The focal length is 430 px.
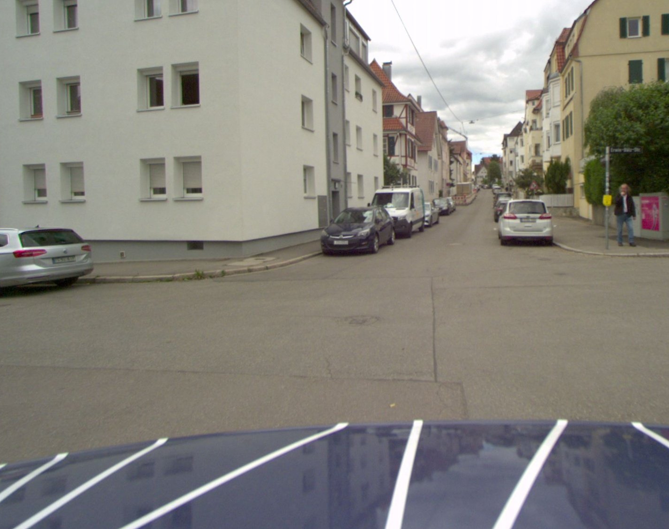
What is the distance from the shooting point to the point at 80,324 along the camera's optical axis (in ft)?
26.2

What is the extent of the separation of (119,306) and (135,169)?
271 inches

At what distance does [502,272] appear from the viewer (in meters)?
9.06

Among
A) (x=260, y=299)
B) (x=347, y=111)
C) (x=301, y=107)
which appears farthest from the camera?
(x=347, y=111)

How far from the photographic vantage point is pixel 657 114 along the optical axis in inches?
436

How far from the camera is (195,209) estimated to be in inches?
543

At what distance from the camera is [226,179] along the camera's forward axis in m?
13.2

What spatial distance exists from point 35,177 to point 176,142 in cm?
626

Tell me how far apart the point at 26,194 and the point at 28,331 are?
11.4 metres

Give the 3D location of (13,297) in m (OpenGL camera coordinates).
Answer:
(-7.09, -0.63, -11.57)

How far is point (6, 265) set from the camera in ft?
33.4

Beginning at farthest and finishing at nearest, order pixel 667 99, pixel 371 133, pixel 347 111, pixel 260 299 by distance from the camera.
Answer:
pixel 371 133
pixel 347 111
pixel 667 99
pixel 260 299

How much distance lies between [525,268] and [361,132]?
54.4 ft

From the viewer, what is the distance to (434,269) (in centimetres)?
1045

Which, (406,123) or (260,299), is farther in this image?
(406,123)

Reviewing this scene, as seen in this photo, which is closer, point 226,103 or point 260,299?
point 260,299

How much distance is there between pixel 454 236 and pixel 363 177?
297 inches

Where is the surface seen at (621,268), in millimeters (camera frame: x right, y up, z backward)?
(6148, -158, -8229)

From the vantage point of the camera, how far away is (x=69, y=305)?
9.76 metres

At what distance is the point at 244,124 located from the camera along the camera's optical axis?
1312 centimetres

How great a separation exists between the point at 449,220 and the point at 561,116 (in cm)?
1346

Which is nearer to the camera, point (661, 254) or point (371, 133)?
point (661, 254)

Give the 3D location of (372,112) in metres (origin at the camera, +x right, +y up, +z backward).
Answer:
(2.37, 9.29, -25.30)
